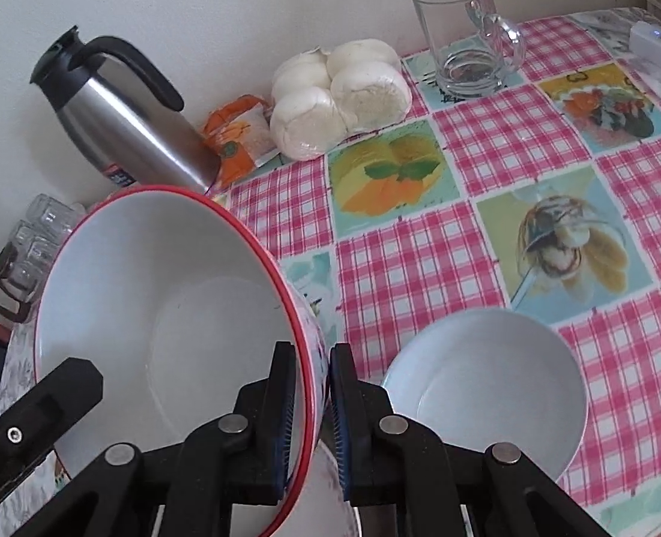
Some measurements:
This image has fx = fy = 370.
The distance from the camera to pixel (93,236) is 12 cm.
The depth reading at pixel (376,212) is 32 cm.
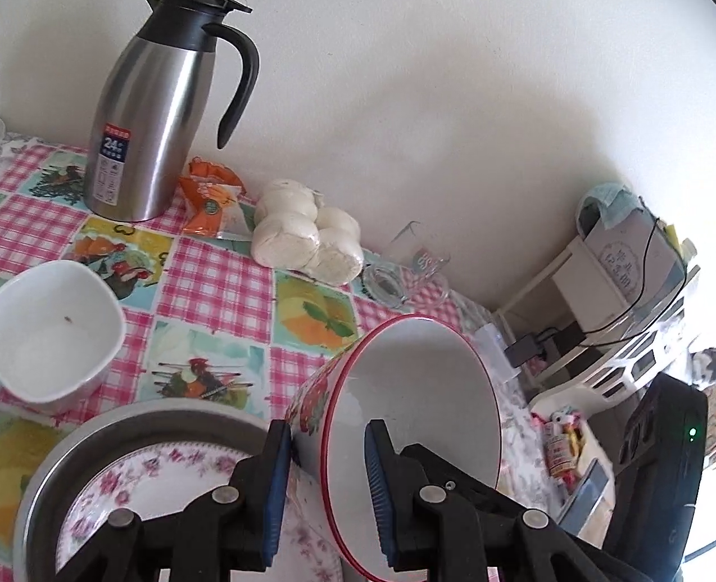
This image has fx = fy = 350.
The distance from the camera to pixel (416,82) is 45 cm.
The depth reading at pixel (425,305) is 60 cm.
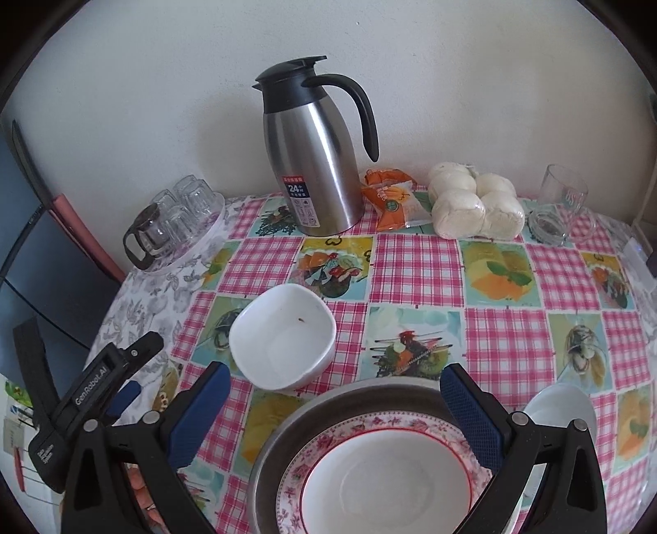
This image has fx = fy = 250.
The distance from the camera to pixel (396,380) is 20 cm.
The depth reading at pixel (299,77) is 23 cm.
